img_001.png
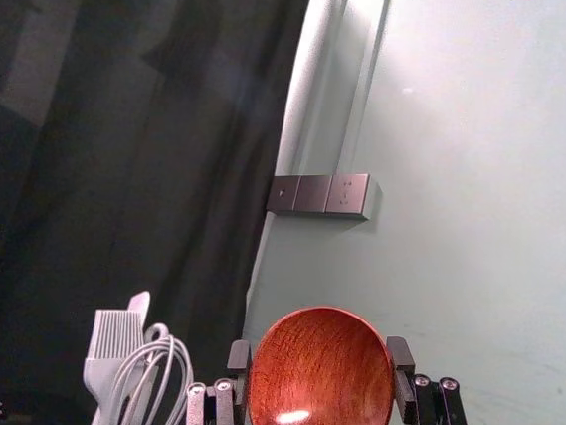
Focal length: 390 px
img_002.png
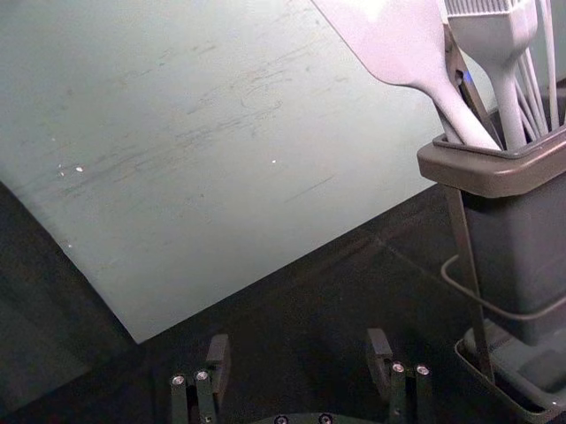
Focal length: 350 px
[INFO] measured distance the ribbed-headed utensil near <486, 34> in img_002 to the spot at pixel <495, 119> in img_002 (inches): 2.0
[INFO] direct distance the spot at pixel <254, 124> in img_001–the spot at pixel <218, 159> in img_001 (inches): 5.4
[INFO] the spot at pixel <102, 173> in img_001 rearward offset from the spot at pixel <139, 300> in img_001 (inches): 18.7
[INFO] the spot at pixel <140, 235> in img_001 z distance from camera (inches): 31.7
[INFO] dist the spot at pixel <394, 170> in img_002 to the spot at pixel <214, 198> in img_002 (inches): 16.1
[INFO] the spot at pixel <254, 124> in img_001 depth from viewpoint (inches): 38.1
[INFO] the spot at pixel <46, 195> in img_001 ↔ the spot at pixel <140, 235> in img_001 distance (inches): 7.2
